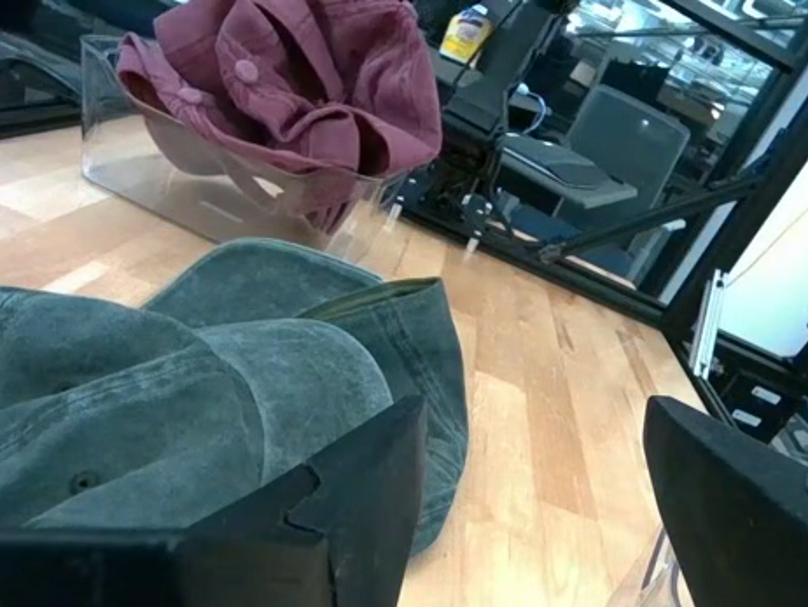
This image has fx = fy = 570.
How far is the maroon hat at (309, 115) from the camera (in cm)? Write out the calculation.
Real span: about 22.6 cm
Opposite edges: (147, 115), (438, 115)
Span in the image = 438 - 147 = 291 px
Depth = focal length * real span / span in the image = 570 * 22.6 / 291 = 44.3 cm
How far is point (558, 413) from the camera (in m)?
0.492
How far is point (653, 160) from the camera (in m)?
2.623
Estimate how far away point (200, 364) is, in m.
0.243
